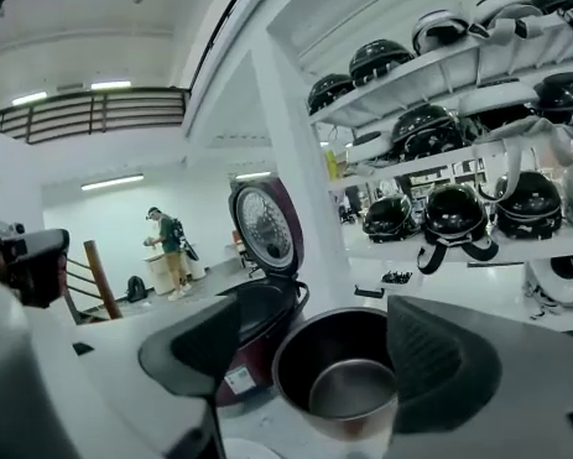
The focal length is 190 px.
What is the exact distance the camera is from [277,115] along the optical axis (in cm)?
104.5

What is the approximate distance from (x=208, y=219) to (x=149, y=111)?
8.529 feet

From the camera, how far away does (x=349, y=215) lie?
21.948ft

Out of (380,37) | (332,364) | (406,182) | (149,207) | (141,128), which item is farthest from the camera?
(406,182)

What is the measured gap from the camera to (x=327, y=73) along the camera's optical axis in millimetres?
1887

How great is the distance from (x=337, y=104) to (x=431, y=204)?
0.736 metres

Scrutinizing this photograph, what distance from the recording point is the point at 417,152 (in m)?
0.635

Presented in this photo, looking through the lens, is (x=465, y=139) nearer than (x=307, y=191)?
Yes

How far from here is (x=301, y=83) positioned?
1073 millimetres

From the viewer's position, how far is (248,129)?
322.5 centimetres

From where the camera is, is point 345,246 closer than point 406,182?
Yes

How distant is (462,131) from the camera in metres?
0.531

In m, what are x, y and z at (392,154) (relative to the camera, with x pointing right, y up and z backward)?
(0.542, 0.381, -0.810)

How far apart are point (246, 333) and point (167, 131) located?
3.649 metres

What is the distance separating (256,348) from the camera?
0.335 m

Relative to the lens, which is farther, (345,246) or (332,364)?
(345,246)

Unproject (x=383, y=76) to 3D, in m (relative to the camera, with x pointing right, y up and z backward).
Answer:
(0.418, 0.679, -0.597)

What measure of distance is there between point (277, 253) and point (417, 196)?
604.0 cm

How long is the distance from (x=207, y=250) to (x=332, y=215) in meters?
3.913

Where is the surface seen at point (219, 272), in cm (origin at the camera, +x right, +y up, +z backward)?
(-154.6, -101.2, -426.2)

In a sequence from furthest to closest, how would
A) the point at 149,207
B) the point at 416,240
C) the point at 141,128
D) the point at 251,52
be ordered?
the point at 149,207, the point at 141,128, the point at 251,52, the point at 416,240

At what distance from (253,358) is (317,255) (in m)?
0.849

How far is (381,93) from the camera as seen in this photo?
75.6 centimetres
